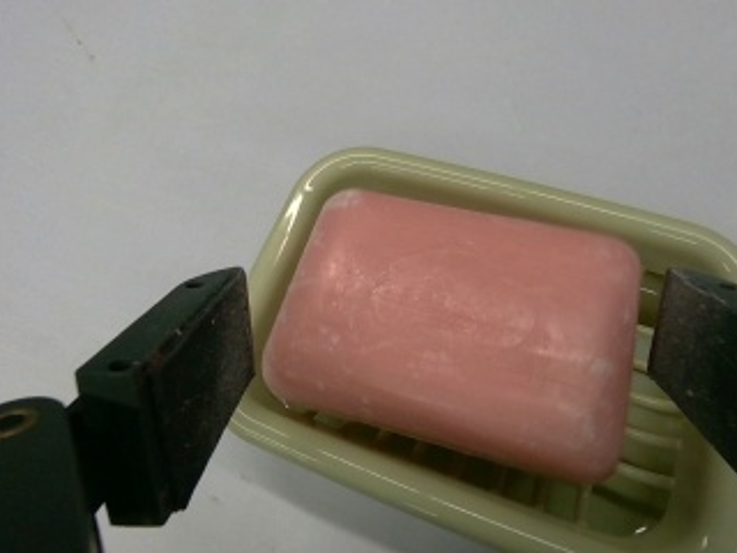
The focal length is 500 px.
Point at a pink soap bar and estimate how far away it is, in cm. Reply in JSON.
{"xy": [452, 332], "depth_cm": 10.6}
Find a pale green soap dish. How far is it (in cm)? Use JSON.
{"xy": [666, 508], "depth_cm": 10.9}
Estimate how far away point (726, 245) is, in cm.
11.9
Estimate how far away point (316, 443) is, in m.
0.113
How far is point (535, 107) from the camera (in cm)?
18.1
